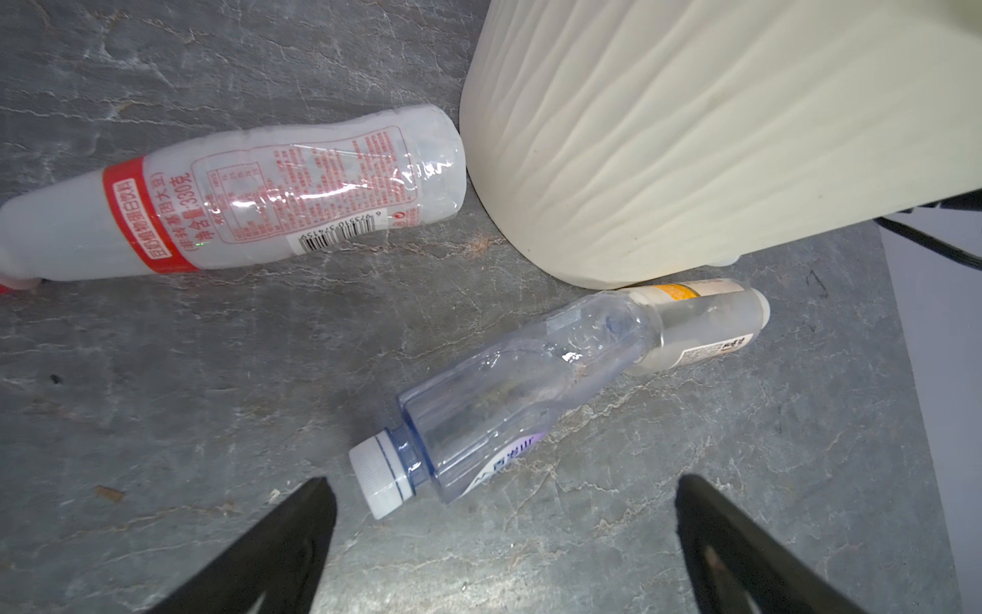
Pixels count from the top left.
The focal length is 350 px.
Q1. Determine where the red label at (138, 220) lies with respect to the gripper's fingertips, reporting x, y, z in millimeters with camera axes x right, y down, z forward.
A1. (-137, -80, 38)

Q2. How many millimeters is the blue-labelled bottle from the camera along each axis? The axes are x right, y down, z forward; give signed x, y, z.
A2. (-9, 49, 163)

